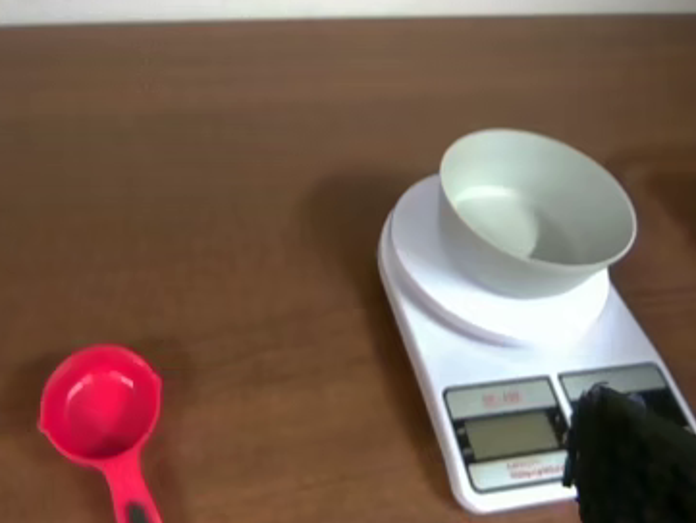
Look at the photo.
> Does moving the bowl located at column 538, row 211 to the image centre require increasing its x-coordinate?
no
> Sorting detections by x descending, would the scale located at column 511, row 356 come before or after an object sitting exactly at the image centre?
before
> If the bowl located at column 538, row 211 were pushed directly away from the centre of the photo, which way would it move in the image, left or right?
right
